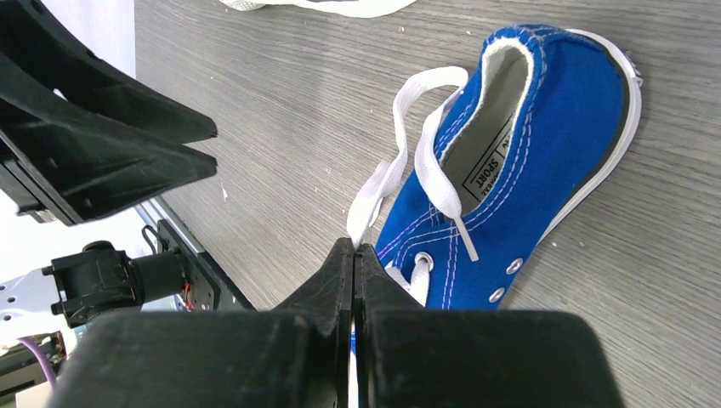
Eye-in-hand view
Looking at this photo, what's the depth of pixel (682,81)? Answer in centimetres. 13.6 centimeters
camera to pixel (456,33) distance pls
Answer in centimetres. 19.6 centimeters
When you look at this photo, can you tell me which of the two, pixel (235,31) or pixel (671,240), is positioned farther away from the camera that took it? pixel (235,31)
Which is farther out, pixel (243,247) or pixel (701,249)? pixel (243,247)
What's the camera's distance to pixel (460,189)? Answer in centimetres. 14.5 centimeters
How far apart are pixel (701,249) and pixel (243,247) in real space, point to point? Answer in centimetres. 37.5 centimeters
